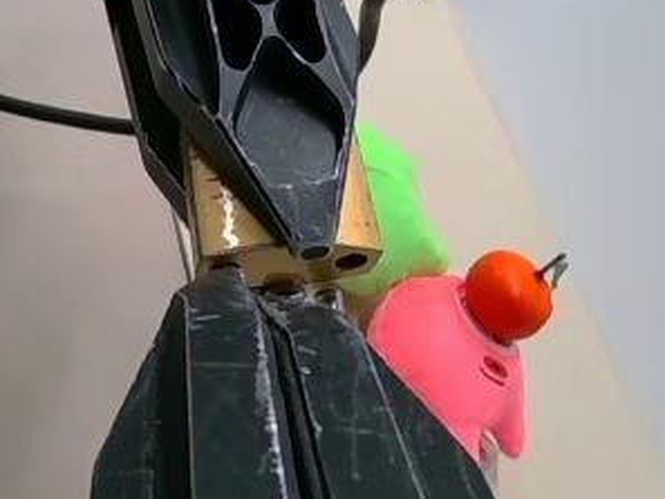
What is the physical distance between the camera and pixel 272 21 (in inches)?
4.57

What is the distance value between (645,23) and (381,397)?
70.7 centimetres

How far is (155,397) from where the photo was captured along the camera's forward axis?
7.4cm

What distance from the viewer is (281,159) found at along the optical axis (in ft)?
0.374

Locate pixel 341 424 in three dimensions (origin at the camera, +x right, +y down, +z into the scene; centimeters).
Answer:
(0.1, 1.4, 7.0)

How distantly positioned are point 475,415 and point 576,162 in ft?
1.205

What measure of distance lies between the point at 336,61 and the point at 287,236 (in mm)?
26

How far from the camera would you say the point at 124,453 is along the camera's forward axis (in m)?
0.069

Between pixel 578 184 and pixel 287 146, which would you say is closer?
pixel 287 146

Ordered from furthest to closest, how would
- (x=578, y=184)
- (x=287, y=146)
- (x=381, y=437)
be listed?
(x=578, y=184) > (x=287, y=146) > (x=381, y=437)

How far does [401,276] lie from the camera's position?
418 millimetres

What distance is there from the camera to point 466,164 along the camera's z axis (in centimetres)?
66.7

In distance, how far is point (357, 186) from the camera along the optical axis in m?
0.119

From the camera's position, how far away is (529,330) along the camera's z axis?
0.411 metres

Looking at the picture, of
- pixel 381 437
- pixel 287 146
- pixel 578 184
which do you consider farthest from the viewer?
pixel 578 184

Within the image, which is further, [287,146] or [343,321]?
[287,146]

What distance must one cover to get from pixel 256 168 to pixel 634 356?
59.1 cm

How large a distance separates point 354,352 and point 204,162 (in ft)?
0.163

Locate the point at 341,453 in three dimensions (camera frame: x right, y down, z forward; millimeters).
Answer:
(1, 15, 68)

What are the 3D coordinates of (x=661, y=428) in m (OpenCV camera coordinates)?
(0.218, 0.121, 0.633)

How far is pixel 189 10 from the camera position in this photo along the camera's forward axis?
0.390 ft

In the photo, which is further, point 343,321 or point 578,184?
point 578,184
